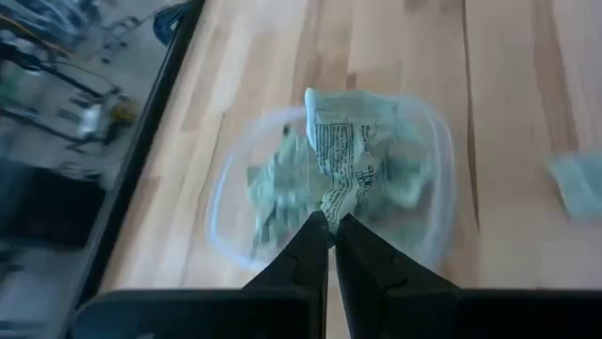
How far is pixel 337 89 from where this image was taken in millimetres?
243

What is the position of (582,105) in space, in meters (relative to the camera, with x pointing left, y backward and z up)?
(-0.135, -0.146, 0.032)

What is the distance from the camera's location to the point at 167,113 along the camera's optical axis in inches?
15.37

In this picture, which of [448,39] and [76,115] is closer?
[448,39]

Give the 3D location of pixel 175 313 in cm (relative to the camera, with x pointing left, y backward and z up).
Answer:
(1.5, -3.5, -1.6)

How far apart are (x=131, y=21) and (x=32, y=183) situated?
247.1 cm

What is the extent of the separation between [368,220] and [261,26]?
0.890ft

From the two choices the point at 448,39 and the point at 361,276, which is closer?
the point at 361,276

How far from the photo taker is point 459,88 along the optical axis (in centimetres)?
18.5

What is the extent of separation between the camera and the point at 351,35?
0.26 metres

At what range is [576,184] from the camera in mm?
133

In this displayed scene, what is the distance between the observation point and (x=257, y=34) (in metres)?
0.34

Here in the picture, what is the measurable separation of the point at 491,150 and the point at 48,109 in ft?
13.76

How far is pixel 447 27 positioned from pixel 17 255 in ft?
11.24

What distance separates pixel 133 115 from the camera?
264.9cm

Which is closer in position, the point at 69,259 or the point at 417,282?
the point at 417,282

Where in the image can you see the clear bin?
(430, 141)

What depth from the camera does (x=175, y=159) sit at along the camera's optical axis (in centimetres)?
33.8
